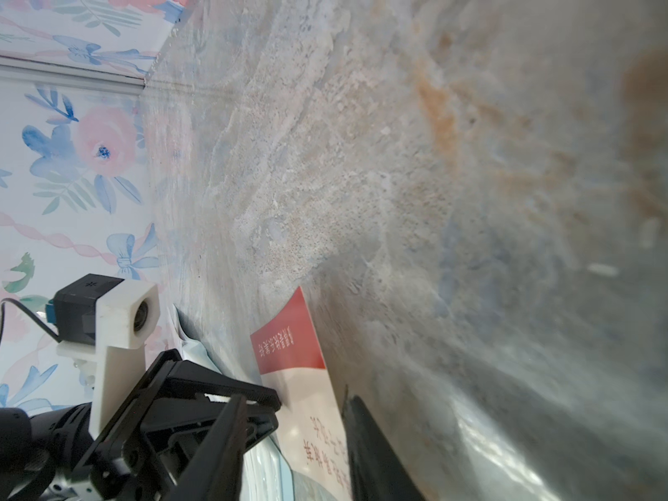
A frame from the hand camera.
[request] What's the additional depth of point x=115, y=414 compared with point x=525, y=318? Answer in cm.
[reply] ~8.3cm
[request] What's the additional depth of point x=322, y=436 compared with point x=356, y=428? Answer in cm.
[reply] ~8.7cm
[request] What's the additional depth of point x=213, y=385 compared with point x=449, y=226? Answer in cm.
[reply] ~9.5cm
[request] Can you tell how far point x=241, y=82 is from the camera? Answer in cm.
[reply] ~18.7cm
[request] Please compute the straight-line distance between point x=356, y=428 and point x=115, y=414. Answer in cm.
[reply] ~17.8cm
